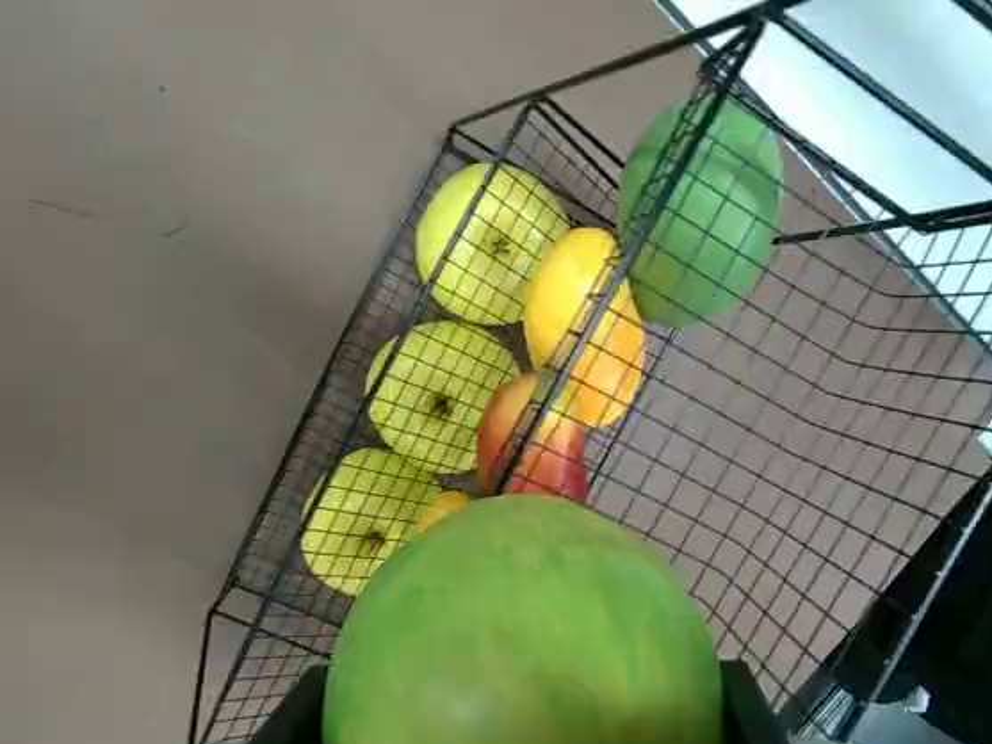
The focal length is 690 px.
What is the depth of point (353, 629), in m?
0.12
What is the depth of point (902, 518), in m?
0.67
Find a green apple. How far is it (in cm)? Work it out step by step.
Location: (517, 221)
Endpoints: (448, 308), (521, 172)
Apparent span = sqrt((521 - 448)**2 + (308 - 172)**2) = 154 px
True span ~ 10.4 cm
Distance from the camera = focal length * true span / apparent span = 690 * 10.4 / 154 = 46.6 cm
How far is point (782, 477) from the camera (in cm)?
63.9
